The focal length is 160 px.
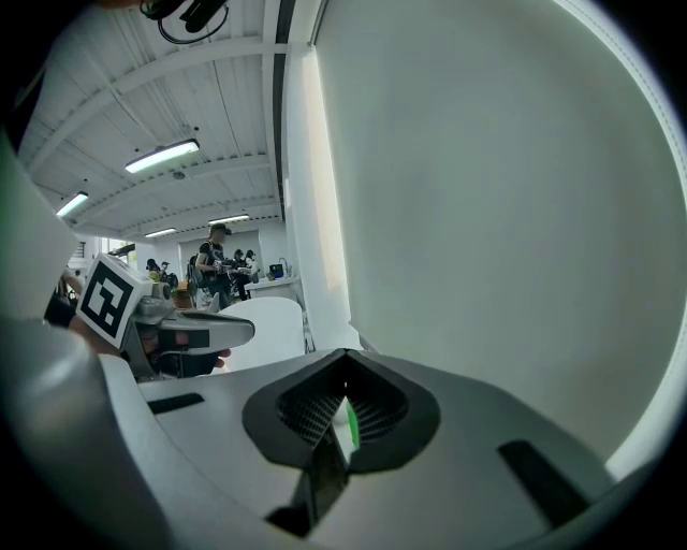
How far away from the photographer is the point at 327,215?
2.058 feet

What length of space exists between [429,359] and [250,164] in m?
2.980

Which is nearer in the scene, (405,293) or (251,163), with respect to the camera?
(405,293)

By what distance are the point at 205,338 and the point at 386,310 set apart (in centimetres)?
35.9

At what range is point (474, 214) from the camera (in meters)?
0.154

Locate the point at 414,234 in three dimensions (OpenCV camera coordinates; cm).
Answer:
(12.0, -6.5, 26.0)

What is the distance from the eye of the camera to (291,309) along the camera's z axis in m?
1.063

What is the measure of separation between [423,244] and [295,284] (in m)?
1.415

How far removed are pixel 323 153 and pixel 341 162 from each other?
17.9 cm

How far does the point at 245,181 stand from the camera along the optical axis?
2.531 meters

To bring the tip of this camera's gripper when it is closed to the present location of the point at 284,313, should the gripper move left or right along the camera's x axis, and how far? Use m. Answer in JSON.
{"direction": "left", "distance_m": 0.390}

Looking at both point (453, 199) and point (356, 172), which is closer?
point (453, 199)

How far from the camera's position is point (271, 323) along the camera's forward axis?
922mm

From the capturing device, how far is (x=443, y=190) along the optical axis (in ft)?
0.617

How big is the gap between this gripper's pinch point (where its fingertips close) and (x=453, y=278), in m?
0.189

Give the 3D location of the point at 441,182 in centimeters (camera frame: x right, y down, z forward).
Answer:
(13.4, -12.5, 18.7)

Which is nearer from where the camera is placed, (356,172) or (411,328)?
(411,328)

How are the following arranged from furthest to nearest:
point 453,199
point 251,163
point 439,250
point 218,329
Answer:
point 251,163, point 439,250, point 453,199, point 218,329

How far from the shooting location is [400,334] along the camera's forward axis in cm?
34.1

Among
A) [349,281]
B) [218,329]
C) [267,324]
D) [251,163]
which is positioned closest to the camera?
[218,329]

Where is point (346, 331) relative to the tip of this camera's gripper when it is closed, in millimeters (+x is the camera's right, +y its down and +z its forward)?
(14, 201, 578)

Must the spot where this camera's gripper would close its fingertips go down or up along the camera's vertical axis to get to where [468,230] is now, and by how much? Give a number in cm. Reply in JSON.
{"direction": "up", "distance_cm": 10.5}

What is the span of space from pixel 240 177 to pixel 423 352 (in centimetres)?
346.5

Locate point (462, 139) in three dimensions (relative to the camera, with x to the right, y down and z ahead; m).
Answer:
(0.144, -0.164, 0.138)

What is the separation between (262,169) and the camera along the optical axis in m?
2.327

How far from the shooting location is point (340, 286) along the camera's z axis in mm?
660

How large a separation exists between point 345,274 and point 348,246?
12.8 centimetres
